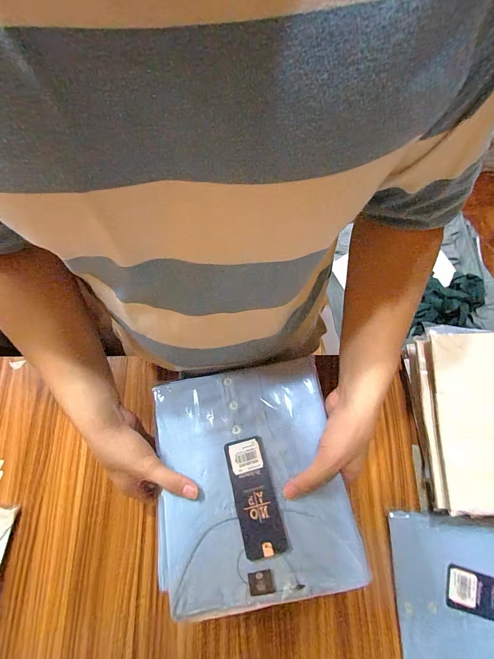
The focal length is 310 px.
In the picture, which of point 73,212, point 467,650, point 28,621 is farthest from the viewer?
point 28,621

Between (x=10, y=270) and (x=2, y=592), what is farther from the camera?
(x=2, y=592)

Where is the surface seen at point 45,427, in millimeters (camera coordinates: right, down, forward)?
(-321, 156, 488)

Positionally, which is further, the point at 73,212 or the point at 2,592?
the point at 2,592

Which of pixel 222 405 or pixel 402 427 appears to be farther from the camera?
pixel 402 427

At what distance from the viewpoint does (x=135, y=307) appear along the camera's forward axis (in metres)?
0.30

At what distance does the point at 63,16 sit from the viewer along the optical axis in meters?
0.12

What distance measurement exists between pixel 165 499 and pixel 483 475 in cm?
36.8

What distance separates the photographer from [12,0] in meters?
0.12

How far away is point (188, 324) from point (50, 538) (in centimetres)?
40.5

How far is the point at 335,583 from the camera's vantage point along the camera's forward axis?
0.32 meters

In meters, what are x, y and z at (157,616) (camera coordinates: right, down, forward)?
(-0.120, 0.383, 0.409)

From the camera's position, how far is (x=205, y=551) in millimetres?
329

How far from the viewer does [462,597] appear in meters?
0.38

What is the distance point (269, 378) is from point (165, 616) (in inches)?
13.72

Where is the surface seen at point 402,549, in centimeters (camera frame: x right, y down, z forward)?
(20.7, 29.2, 40.6)

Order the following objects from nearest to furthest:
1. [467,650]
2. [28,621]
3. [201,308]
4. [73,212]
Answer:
[73,212] < [201,308] < [467,650] < [28,621]

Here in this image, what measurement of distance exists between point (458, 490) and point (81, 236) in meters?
0.46

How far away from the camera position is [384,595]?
1.310ft

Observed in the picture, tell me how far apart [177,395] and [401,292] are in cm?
28.9

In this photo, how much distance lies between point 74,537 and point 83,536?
12mm

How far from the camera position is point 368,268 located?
13.73 inches

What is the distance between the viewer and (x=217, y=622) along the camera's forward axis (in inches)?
16.05
